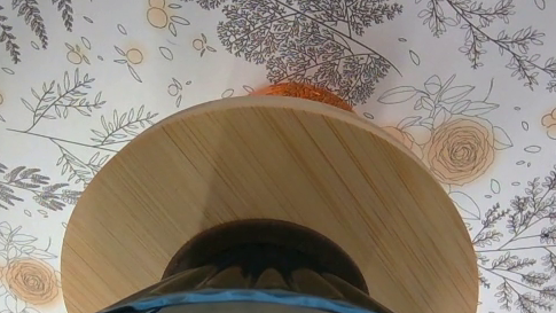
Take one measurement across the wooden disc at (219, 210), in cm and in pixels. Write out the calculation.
True size ≈ 10.2 cm
Edge pixels: (77, 204), (460, 221)
Size in the image = √((460 - 77)² + (221 - 204)²) = 383 px
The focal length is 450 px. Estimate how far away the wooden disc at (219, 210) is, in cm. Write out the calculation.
Distance from the camera = focal length × true size / size in the image = 450 × 10.2 / 383 = 12.0 cm
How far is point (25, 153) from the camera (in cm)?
26.9
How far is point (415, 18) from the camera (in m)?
0.224
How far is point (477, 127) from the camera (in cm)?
24.4
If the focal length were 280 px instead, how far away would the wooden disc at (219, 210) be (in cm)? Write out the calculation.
Distance from the camera = focal length × true size / size in the image = 280 × 10.2 / 383 = 7.5 cm
